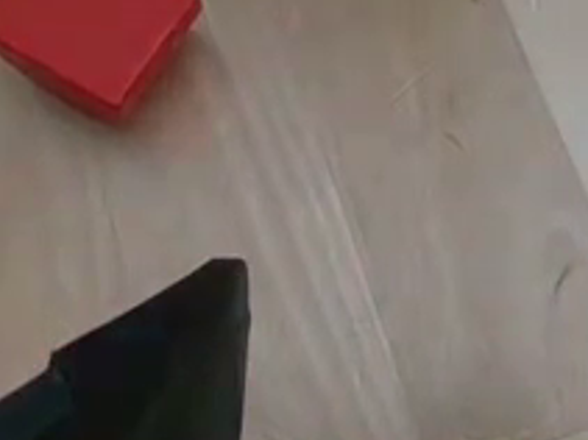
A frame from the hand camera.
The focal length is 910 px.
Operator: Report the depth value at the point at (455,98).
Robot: About 189 millimeters
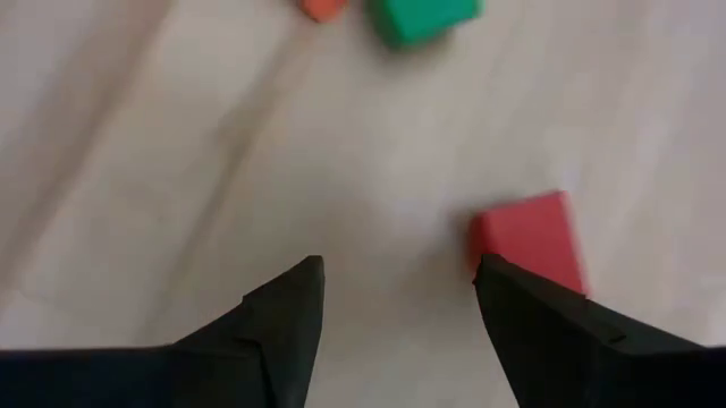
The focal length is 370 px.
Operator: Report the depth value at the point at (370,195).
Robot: About 134 millimeters
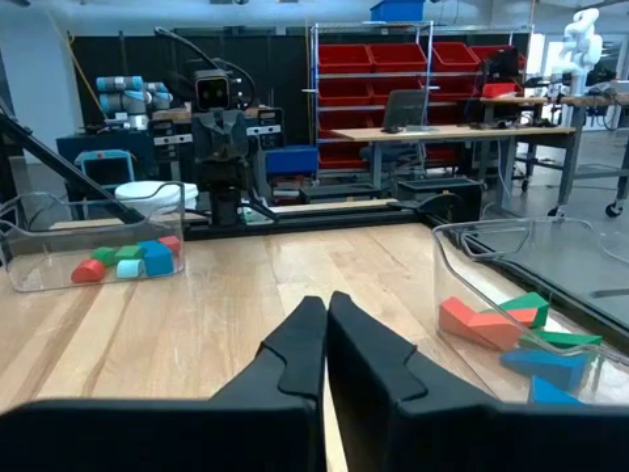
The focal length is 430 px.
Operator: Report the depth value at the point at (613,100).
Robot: About 3231 millimeters
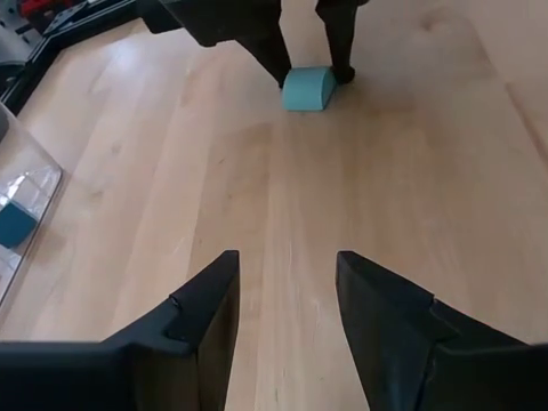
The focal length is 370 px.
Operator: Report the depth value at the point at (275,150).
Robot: About 248 millimeters
